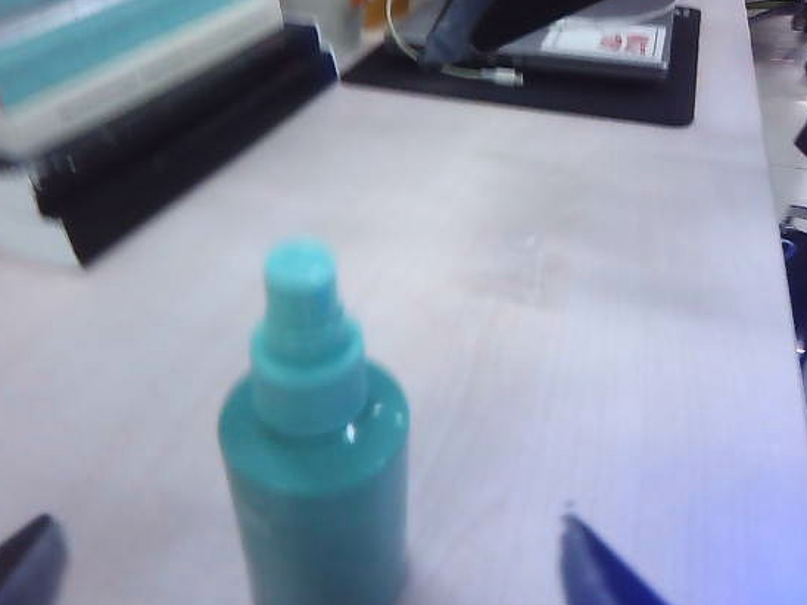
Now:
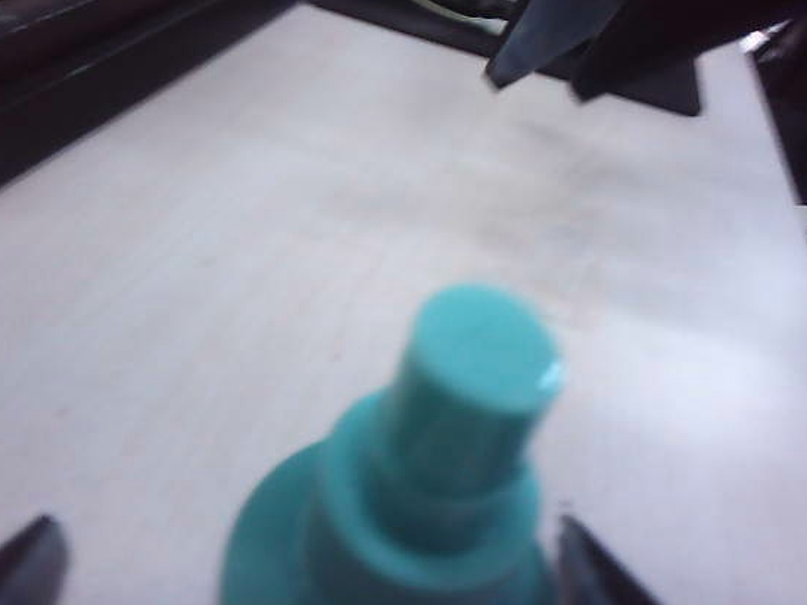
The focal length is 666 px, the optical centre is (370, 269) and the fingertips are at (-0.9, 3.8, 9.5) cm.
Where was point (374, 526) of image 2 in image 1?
[268, 359]
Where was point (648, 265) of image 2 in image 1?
[612, 254]
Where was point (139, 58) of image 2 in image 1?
[205, 147]
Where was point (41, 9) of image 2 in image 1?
[132, 127]
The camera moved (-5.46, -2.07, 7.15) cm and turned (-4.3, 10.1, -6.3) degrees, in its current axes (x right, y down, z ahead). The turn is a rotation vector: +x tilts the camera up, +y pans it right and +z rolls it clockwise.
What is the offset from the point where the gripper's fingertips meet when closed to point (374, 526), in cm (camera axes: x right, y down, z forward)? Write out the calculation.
Match in image 1: (268, 359)
Lens distortion: small
Without the rotation = (268, 359) rotated by (4.3, -10.1, 6.3) degrees = (137, 293)
Shift in x = 137 - 374 = -237 px
Pixels from centre = 137 - 370 = -233 px
Depth = (focal length * move right - pixels from centre * move ahead) / shift = (666 * (-5.46) - (-233) * 7.15) / (-237) = (-3636.36 - (-1665.95)) / (-237) = -1970.41 / (-237) = 8.3 cm
Right of the camera = (x - centre x) * depth / focal length = (374 - 370) * 8.3 / 666 = 0.0 cm
Down from the camera = (y - centre y) * depth / focal length = (526 - 269) * 8.3 / 666 = 3.2 cm
From the fingertips = (right, down, depth) - fingertips = (0.0, 3.2, 8.3) - (-0.9, 3.8, 9.5) = (0.9, -0.6, -1.2) cm
Would closing now pinch that exact spot? maybe
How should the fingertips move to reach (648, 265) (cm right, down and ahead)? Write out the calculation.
Match in image 1: (612, 254)
Lens distortion: small
Without the rotation = (612, 254) rotated by (4.3, -10.1, 6.3) degrees = (489, 225)
Shift in x = 489 - 648 = -159 px
Pixels from centre = 489 - 370 = 119 px
Depth = (focal length * move right - pixels from centre * move ahead) / shift = (666 * (-5.46) - 119 * 7.15) / (-159) = (-3636.36 - 850.85) / (-159) = -4487.21 / (-159) = 28.2 cm
Right of the camera = (x - centre x) * depth / focal length = (648 - 370) * 28.2 / 666 = 11.8 cm
Down from the camera = (y - centre y) * depth / focal length = (265 - 269) * 28.2 / 666 = -0.2 cm
From the fingertips = (right, down, depth) - fingertips = (11.8, -0.2, 28.2) - (-0.9, 3.8, 9.5) = (12.7, -4.0, 18.7) cm
Would closing now pinch that exact spot? no
